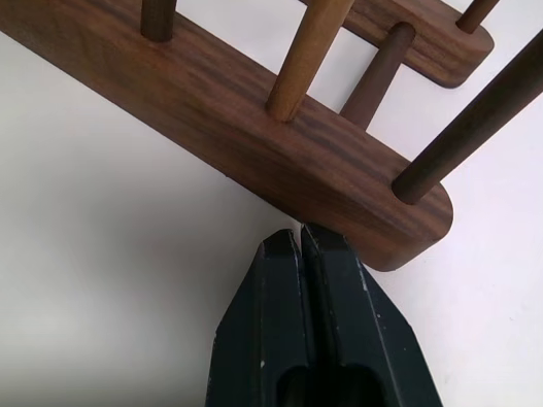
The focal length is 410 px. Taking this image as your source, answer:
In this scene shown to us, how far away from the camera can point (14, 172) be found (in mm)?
97

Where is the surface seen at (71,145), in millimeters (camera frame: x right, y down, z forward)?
(-52, -15, 105)

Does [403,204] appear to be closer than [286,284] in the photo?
No

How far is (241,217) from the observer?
10.9 centimetres

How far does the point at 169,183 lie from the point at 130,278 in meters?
0.028

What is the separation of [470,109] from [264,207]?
56mm

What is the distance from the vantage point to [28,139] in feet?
0.335

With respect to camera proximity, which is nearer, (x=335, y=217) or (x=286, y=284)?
(x=286, y=284)

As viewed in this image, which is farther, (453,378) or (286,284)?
(453,378)

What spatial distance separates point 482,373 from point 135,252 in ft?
0.308

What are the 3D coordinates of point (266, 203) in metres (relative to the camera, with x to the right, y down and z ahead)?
(-0.001, 0.000, 0.113)

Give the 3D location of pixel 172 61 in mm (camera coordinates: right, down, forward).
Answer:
(-24, -34, 99)

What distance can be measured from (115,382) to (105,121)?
6.9 cm

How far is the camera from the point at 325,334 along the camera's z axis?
0.206ft

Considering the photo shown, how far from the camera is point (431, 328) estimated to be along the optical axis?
108 mm

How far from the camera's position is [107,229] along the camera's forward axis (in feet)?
0.318

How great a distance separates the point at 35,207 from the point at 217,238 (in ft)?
0.145

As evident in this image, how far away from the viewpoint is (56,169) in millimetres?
101

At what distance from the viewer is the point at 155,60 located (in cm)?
9.8

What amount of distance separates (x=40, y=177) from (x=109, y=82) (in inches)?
1.23

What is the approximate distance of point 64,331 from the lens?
0.084m
